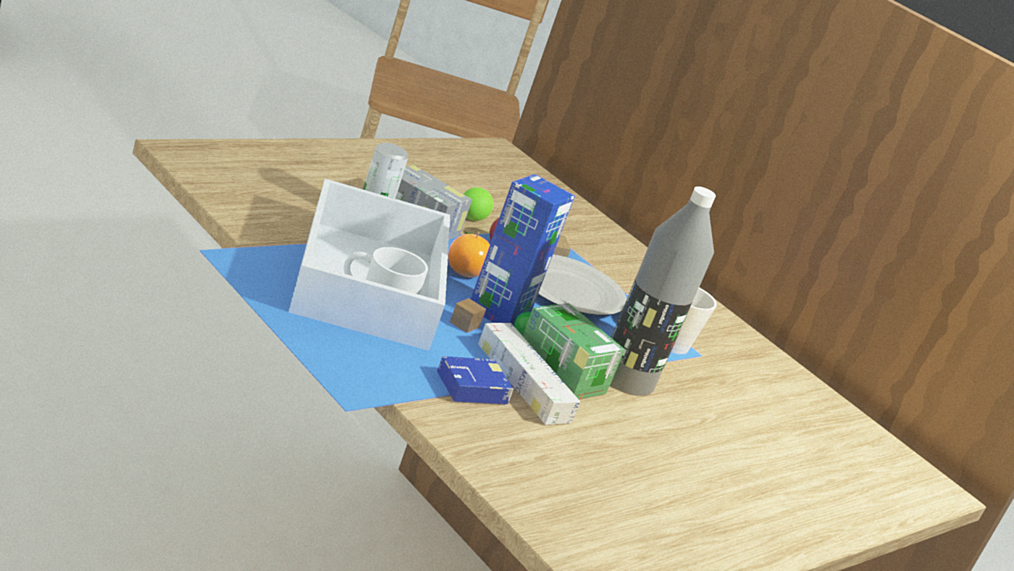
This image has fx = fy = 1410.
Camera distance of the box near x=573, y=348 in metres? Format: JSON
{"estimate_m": 1.95}
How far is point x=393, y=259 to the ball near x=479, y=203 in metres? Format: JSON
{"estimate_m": 0.37}
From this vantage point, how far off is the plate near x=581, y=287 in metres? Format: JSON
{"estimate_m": 2.29}
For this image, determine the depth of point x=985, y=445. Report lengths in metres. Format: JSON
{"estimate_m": 2.12}
